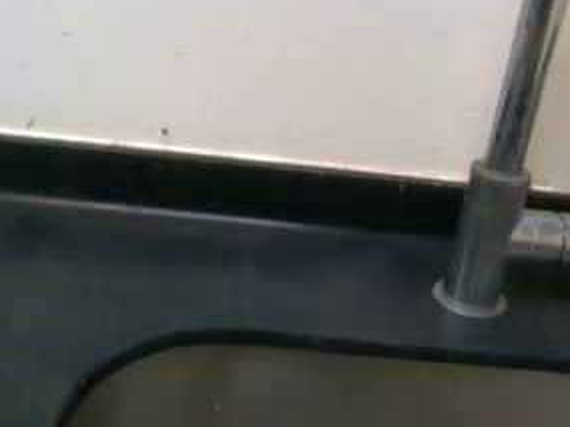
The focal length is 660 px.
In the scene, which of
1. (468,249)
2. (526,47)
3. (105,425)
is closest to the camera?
(105,425)

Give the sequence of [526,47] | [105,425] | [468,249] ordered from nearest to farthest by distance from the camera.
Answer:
[105,425] → [526,47] → [468,249]

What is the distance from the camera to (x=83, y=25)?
1.540 feet

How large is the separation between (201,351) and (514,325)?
19.6 centimetres

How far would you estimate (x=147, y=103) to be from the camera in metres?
0.491

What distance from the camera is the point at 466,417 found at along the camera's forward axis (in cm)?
38.3

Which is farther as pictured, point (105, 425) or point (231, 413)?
point (231, 413)

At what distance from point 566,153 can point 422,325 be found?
21.0 cm

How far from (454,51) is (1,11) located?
1.046 ft

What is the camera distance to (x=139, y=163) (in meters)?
0.494

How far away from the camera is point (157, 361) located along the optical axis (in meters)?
0.360

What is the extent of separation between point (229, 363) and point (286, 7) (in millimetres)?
247

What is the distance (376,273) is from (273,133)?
133 millimetres

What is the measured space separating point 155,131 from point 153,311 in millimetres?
165

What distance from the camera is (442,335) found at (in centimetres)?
39.1

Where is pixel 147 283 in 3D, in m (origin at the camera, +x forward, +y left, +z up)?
(0.418, 0.086, -0.045)

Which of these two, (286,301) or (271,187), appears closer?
(286,301)

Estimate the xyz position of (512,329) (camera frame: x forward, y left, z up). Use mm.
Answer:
(405, -144, -73)

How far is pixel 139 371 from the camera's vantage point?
0.353m

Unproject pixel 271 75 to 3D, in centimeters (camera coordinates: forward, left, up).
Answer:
(48.0, 0.9, 10.0)

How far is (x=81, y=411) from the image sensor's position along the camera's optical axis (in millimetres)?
317

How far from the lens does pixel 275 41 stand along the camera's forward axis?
47.0 cm

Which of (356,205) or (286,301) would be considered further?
(356,205)
